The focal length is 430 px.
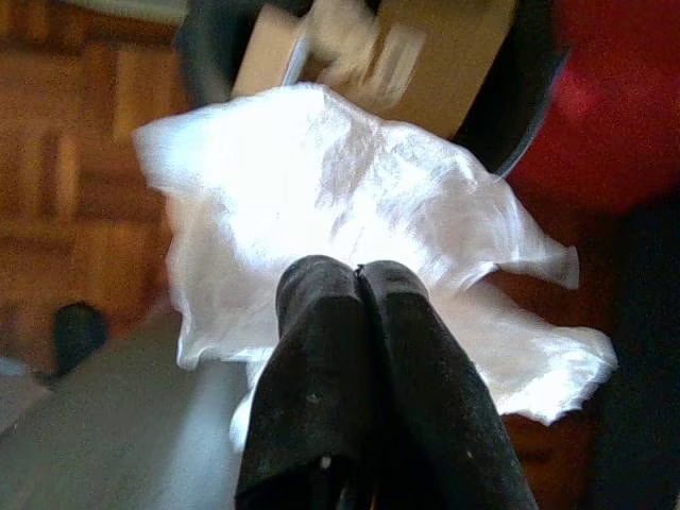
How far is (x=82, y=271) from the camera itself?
0.647 metres

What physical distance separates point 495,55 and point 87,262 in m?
0.616

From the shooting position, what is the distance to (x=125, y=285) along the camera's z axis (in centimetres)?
65.0

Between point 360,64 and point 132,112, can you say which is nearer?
point 360,64

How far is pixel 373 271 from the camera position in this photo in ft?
0.286

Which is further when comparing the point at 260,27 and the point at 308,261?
the point at 260,27

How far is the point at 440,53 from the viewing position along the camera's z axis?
1.391 ft

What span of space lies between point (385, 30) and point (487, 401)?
1.416 feet

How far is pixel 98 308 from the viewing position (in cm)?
65.3

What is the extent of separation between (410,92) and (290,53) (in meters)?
0.124

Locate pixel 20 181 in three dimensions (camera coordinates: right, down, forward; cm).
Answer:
(-47.1, -10.2, 63.5)

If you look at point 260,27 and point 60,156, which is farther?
point 60,156

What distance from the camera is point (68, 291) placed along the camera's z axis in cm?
64.9

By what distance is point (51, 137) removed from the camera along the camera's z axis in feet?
2.058

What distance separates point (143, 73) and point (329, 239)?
0.612 m

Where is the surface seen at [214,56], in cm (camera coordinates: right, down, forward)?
(-11.0, -17.0, 37.7)

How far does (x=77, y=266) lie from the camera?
2.120 ft

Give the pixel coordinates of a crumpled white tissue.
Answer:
(361,213)
